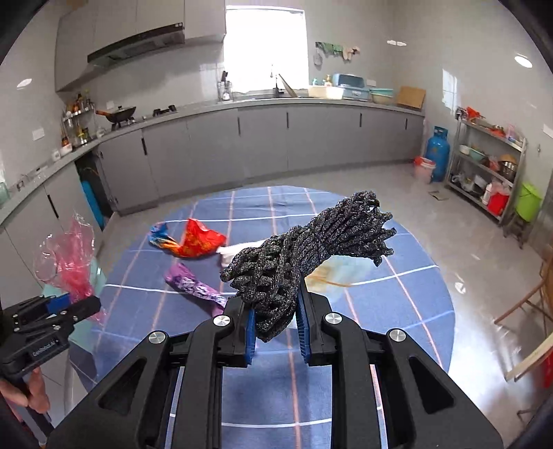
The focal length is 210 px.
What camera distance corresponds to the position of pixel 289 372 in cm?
19.7

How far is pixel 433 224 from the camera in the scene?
1403 mm

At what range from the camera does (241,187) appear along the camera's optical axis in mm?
1964

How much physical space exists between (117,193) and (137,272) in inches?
68.69

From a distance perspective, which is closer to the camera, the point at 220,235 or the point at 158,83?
the point at 220,235

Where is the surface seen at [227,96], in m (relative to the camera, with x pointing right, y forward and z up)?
(-0.478, 1.883, 1.350)

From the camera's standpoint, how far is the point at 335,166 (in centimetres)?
218.2

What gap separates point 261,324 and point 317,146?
83.08 inches

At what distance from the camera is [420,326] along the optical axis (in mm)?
213

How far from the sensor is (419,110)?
83.60 inches

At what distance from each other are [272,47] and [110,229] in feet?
8.015

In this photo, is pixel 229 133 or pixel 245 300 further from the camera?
pixel 229 133

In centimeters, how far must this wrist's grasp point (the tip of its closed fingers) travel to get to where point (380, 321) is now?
19.5

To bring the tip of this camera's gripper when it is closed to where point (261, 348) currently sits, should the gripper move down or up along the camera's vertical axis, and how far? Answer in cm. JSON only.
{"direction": "down", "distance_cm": 10.7}

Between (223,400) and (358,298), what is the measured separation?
0.716ft

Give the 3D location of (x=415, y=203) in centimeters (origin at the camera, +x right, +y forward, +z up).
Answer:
(133.6, 167.6, 22.1)

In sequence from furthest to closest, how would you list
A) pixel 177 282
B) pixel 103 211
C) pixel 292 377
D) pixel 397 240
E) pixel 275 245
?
pixel 103 211 → pixel 397 240 → pixel 177 282 → pixel 292 377 → pixel 275 245

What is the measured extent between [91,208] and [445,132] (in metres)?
3.727

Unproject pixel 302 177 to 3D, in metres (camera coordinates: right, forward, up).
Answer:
(0.292, 2.092, 0.492)

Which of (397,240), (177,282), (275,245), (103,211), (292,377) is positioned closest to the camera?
(275,245)

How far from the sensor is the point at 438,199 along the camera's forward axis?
1.736 metres

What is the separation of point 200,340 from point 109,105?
2559mm

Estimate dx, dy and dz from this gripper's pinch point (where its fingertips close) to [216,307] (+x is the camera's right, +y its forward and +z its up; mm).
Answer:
(-73, 123, -66)

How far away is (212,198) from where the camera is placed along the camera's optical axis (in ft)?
1.683

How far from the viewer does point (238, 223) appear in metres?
0.433

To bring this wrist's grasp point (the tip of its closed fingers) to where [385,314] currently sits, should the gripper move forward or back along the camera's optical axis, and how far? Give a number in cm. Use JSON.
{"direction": "forward", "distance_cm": 11.3}
